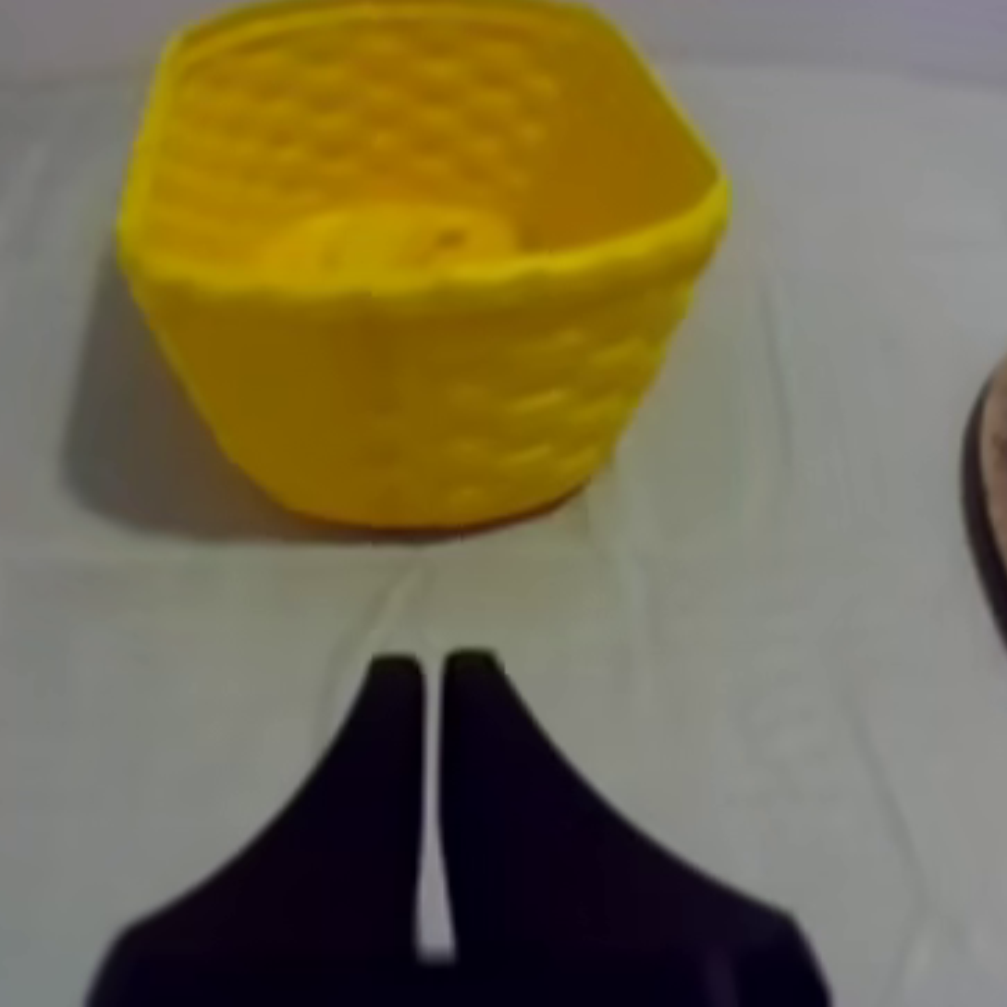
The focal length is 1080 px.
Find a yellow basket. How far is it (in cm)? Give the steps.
Position in the image: (428, 381)
Opposite edges: (117, 257), (711, 257)
Size in pixels = 711 - 117 = 594 px
Actual size: about 17.6 cm
Depth = focal length * actual size / size in pixels = 1080 * 17.6 / 594 = 32.0 cm
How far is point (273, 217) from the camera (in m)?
0.48
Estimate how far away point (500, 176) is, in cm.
49.1
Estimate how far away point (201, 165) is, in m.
0.42
